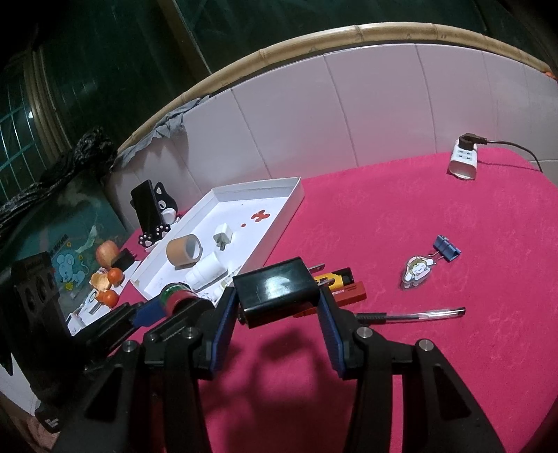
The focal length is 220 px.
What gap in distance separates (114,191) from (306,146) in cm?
65.9

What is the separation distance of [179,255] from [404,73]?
0.541 m

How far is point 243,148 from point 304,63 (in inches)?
8.95

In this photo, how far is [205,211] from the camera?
1.640 ft

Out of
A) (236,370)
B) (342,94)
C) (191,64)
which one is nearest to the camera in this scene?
(236,370)

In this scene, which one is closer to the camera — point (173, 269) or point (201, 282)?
point (201, 282)

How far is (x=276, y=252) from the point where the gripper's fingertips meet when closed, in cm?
18.7

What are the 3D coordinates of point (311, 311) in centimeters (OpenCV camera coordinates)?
(3.7, 8.0, 21.5)

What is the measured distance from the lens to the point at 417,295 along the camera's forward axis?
17.7cm

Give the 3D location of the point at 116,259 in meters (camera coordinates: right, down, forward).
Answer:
(-0.427, 0.063, 0.454)

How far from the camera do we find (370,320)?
0.177m

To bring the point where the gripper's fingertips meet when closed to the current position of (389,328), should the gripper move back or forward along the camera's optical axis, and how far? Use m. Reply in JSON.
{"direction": "forward", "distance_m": 0.038}

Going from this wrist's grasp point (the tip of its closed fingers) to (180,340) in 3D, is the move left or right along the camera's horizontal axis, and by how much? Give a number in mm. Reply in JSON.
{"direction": "left", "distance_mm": 39}

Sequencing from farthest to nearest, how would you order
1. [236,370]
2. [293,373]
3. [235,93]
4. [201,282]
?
[235,93] > [201,282] > [236,370] > [293,373]

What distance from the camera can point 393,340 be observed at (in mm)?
158

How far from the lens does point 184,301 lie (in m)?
0.132

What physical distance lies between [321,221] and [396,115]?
0.274m

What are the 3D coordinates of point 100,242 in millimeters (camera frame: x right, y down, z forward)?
(-570, 22, 522)

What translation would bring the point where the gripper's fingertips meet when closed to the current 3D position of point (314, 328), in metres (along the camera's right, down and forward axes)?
(0.038, 0.058, 0.073)

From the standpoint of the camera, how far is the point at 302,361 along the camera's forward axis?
7.04 inches

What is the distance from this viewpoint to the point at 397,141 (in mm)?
361

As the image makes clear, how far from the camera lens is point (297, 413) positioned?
0.456 ft

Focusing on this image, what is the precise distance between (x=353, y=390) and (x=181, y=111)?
0.576 m

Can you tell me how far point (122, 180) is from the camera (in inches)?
21.86

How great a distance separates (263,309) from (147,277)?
0.378 m

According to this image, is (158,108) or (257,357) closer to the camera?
(257,357)

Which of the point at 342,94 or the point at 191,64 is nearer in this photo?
the point at 342,94
